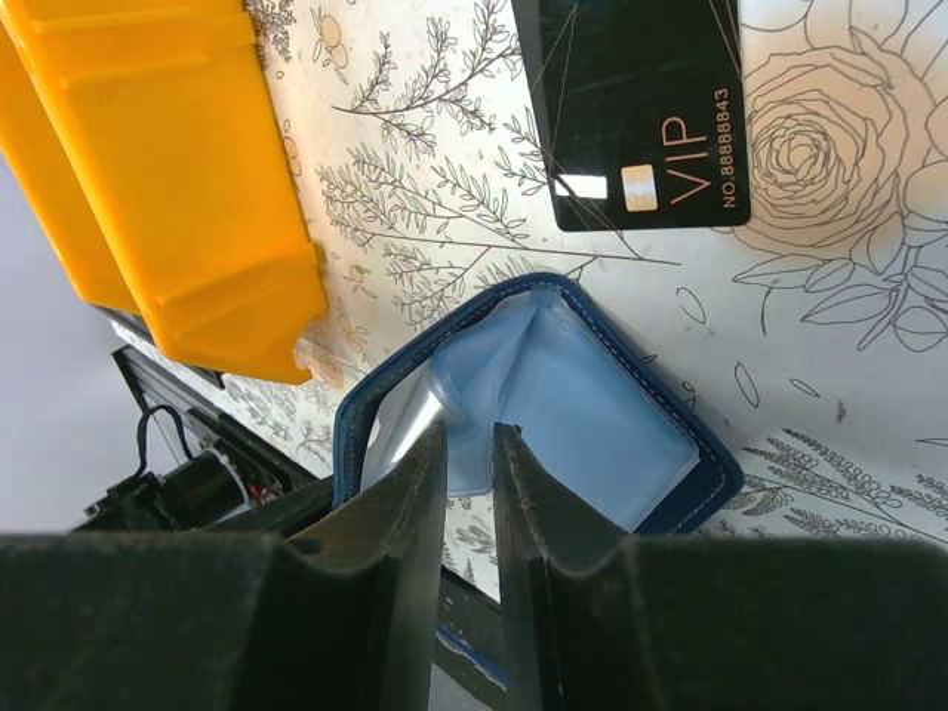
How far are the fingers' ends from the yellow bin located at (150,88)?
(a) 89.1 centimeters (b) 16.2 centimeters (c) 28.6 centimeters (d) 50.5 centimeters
b
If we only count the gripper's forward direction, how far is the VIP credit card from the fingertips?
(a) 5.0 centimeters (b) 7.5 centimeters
a
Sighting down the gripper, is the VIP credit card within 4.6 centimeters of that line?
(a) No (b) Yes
a
